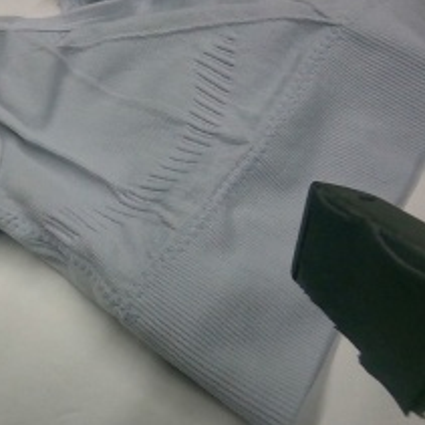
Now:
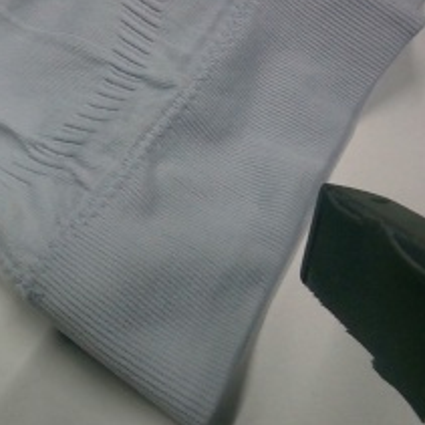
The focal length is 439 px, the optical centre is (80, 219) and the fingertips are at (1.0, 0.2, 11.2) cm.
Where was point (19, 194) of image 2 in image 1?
[113, 232]
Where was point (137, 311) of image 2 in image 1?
[221, 331]
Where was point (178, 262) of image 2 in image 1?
[256, 292]
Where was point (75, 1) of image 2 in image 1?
[155, 71]
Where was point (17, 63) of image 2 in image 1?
[106, 124]
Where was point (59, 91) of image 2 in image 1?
[143, 147]
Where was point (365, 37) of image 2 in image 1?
[424, 95]
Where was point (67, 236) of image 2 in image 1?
[157, 268]
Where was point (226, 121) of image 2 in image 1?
[294, 172]
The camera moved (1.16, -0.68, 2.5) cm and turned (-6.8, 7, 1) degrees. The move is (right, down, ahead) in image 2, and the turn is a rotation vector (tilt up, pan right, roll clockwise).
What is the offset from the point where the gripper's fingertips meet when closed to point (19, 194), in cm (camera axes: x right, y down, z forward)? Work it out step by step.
Same point in image 1: (113, 232)
Lens distortion: small
Without the rotation = (113, 232) rotated by (6.8, -7, -1) degrees = (59, 180)
Disparity in x = 59 - 19 = 40 px
Pixels from centre = 59 - 80 = -21 px
Depth = (focal length * move right - pixels from centre * move ahead) / disparity = (439 * 1.16 - (-21) * 2.5) / 40 = (509.24 - (-52.5)) / 40 = 561.74 / 40 = 14.0 cm
Right of the camera = (x - centre x) * depth / focal length = (19 - 80) * 14.0 / 439 = -1.9 cm
Down from the camera = (y - centre y) * depth / focal length = (194 - 219) * 14.0 / 439 = -0.8 cm
Offset = (right, down, depth) - fingertips = (-1.9, -0.8, 14.0) - (1.0, 0.2, 11.2) = (-2.9, -1.0, 2.8) cm
Is that point where the fingertips would close? no
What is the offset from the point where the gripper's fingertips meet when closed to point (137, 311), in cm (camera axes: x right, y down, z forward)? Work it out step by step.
Same point in image 1: (221, 331)
Lens distortion: small
Without the rotation = (221, 331) rotated by (6.8, -7, -1) degrees = (163, 272)
Disparity in y = 272 - 311 = -39 px
Pixels from centre = 272 - 219 = 53 px
Depth = (focal length * move down - pixels from centre * move ahead) / disparity = (439 * (-0.68) - 53 * 2.5) / (-39) = (-298.52 - 132.5) / (-39) = -431.02 / (-39) = 11.1 cm
Right of the camera = (x - centre x) * depth / focal length = (137 - 80) * 11.1 / 439 = 1.4 cm
Down from the camera = (y - centre y) * depth / focal length = (311 - 219) * 11.1 / 439 = 2.3 cm
Offset = (right, down, depth) - fingertips = (1.4, 2.3, 11.1) - (1.0, 0.2, 11.2) = (0.4, 2.1, -0.1) cm
Is that point where the fingertips would close? no
